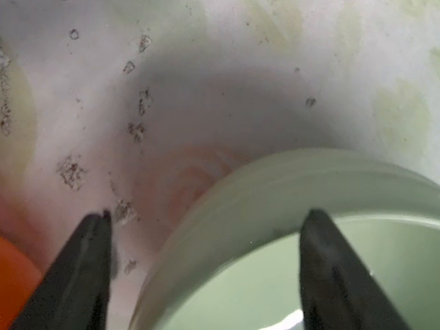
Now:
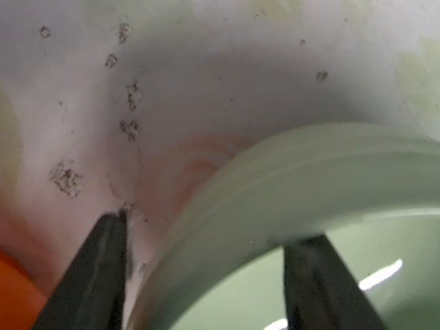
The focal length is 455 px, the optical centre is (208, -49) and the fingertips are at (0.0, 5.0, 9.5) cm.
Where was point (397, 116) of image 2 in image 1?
[371, 146]
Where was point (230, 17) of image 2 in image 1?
[237, 40]
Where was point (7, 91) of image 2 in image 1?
[30, 84]
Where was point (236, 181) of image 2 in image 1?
[241, 186]
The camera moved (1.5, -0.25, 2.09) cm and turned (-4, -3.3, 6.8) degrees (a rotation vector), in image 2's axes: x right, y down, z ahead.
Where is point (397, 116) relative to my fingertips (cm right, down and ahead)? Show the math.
Same point in image 1: (371, 146)
Lens distortion: small, but non-square pixels can throw off triangulation
Depth: about 14.4 cm
Right of the camera: about 6.0 cm
Down from the camera: about 4.9 cm
Offset = (right, down, depth) - fingertips = (6.0, 4.9, 14.4) - (0.0, 5.0, 9.5) = (6.0, -0.1, 4.9) cm
Between the fingers? no
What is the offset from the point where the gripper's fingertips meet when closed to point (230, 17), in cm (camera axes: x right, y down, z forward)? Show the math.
Same point in image 1: (237, 40)
Lens distortion: small
Without the rotation = (237, 40) rotated by (4, 3.3, -6.8) degrees = (271, 2)
Parallax in x = 271 - 230 = 41 px
Pixels from centre = 271 - 208 = 63 px
Depth = (focal length * move right - pixels from centre * move ahead) / parallax = (455 * 1.5 - 63 * 2.09) / 41 = (682.5 - 131.67) / 41 = 550.83 / 41 = 13.4 cm
Right of the camera: about 0.6 cm
Down from the camera: about 1.8 cm
Offset = (right, down, depth) - fingertips = (0.6, 1.8, 13.4) - (0.0, 5.0, 9.5) = (0.6, -3.2, 3.9) cm
Between the fingers? no
